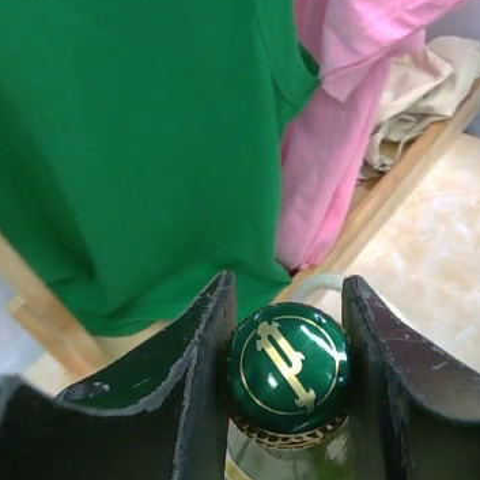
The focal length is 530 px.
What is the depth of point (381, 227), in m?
0.593
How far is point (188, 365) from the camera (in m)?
0.086
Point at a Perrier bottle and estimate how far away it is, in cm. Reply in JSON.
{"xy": [288, 471], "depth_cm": 14.4}
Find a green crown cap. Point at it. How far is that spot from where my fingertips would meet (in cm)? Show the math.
Where the fingertips would meet: at (291, 289), depth ~ 14.9 cm
Green crown cap: at (288, 348), depth ~ 10.0 cm
Forward = object depth - fingertip depth = 10.0 - 14.9 = -4.9 cm
Right of the fingertips ~ -0.1 cm
Down from the fingertips ~ 0.5 cm
Straight-line distance = sqrt(forward**2 + right**2 + down**2) = sqrt((-4.9)**2 + (-0.1)**2 + 0.5**2) = 4.9 cm
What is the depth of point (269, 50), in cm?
31.0
